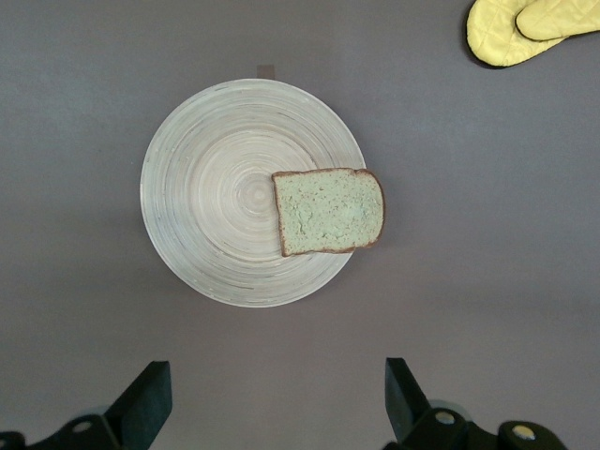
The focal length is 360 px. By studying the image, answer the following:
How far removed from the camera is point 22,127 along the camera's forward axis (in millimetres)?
496

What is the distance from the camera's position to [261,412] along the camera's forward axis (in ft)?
1.907

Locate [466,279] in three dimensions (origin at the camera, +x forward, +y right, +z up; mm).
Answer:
(541, 245, -76)

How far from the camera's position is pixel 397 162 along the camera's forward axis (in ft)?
1.671

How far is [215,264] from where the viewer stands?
51.1 cm

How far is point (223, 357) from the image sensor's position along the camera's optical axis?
0.564 metres

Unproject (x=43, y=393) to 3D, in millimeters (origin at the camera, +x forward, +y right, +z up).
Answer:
(572, -412, -261)

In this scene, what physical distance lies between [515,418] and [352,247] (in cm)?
41.7

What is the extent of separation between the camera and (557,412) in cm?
58.5

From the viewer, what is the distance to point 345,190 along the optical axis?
0.464 m

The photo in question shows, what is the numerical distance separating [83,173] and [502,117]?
0.591 m

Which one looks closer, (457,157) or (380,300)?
(457,157)

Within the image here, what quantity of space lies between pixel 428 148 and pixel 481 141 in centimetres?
7.4

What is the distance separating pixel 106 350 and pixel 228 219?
0.942ft

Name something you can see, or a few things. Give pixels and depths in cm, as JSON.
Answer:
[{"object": "plate", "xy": [207, 207], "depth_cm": 50.7}, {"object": "bread", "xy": [327, 211], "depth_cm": 47.4}]

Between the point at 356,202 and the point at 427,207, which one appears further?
the point at 427,207

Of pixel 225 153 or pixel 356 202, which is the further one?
pixel 225 153

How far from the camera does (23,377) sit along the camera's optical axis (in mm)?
567
